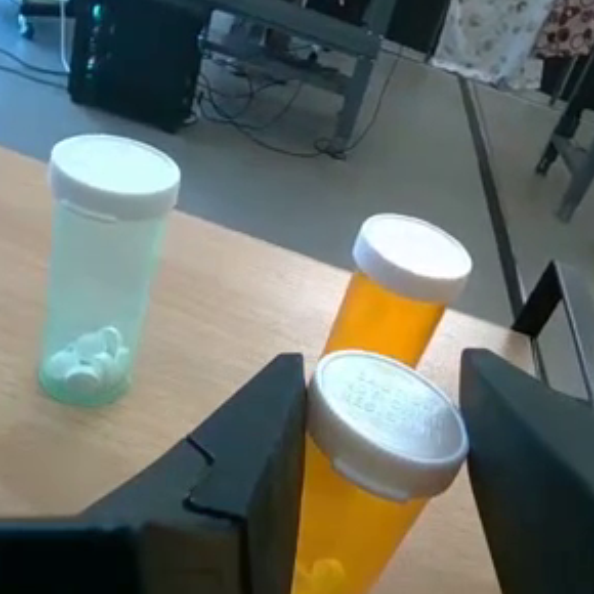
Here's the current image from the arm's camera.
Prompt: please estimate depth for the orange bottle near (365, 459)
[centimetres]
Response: 9.4 cm

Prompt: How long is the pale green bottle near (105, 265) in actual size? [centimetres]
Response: 6.5 cm

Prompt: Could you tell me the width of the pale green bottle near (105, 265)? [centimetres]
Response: 2.3 cm

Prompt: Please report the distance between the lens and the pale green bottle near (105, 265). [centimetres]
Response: 14.1 cm

